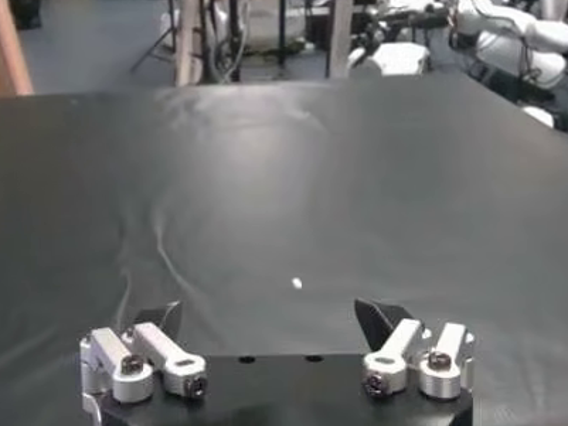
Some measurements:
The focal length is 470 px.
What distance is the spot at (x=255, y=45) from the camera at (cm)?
355.4
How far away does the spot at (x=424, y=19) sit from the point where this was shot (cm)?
133.0
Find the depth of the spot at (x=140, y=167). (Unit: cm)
41.8
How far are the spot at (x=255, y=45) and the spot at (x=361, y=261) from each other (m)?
3.502
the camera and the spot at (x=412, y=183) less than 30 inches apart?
yes
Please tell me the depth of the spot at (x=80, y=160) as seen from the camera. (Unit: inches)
16.9
